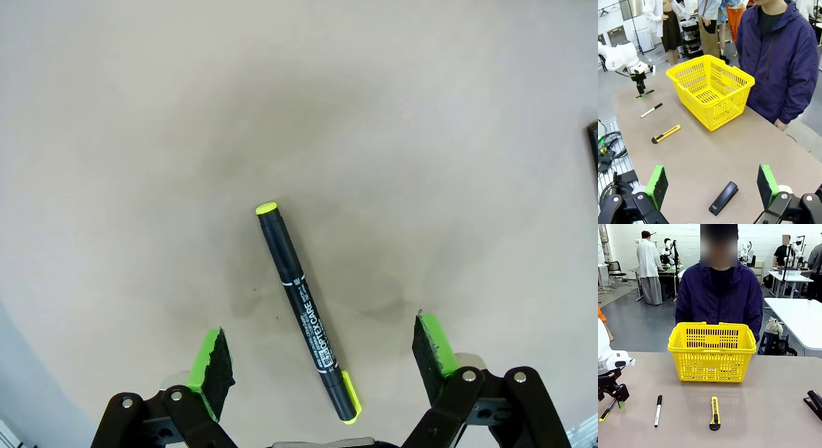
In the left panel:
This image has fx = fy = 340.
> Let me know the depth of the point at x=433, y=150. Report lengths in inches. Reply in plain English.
The point at x=433, y=150 sits 5.2 in from the camera.
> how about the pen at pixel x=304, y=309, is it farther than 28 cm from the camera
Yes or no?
No.
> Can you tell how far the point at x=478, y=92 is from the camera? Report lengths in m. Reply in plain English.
From where the picture was taken, the point at x=478, y=92 is about 0.122 m away.
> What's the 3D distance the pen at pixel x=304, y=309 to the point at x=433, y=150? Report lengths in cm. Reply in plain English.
A string stretched from the pen at pixel x=304, y=309 to the point at x=433, y=150 would measure 8.9 cm.
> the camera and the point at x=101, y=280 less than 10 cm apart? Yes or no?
No.
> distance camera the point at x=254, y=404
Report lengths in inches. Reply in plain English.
The distance from the camera to the point at x=254, y=404 is 7.3 in.
